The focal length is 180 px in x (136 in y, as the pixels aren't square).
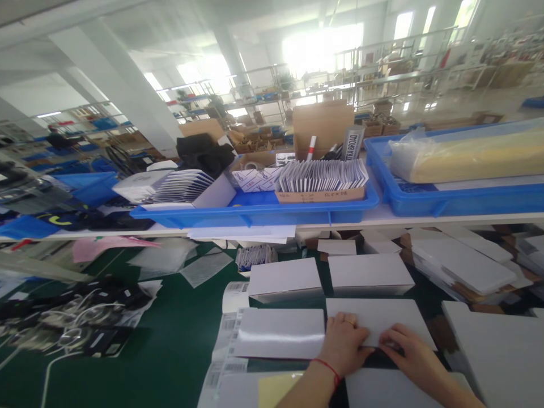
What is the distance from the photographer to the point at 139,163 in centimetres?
163.2

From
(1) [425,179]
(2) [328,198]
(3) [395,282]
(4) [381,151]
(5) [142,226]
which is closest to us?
(2) [328,198]

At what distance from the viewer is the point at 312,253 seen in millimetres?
752

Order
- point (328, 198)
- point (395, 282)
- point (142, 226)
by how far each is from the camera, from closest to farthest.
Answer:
point (328, 198) < point (395, 282) < point (142, 226)

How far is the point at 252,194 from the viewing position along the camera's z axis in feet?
1.535

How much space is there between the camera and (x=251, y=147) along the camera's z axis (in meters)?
3.902

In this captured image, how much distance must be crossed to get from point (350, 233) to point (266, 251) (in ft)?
1.111

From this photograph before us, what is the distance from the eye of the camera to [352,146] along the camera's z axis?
0.271m

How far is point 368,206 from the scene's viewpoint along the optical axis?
233 millimetres

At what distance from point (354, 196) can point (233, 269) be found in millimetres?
754

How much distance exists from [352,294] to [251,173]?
598 mm

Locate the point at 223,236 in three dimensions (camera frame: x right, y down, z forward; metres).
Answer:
(-0.088, 0.080, 0.348)

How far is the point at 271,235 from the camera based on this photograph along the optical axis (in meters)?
0.323

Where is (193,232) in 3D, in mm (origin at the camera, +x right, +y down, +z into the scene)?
(-155, 77, 384)

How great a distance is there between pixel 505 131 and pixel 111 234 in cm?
89.3

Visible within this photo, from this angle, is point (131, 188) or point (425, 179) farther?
point (131, 188)

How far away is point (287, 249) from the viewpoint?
0.801 meters

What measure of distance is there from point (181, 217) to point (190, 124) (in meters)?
0.323

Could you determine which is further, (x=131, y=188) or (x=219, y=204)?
(x=131, y=188)

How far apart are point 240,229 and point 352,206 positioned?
206 millimetres

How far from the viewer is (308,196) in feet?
0.834

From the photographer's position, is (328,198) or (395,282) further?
(395,282)

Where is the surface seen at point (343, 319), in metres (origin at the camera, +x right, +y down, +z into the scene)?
(0.171, 0.368, 0.403)
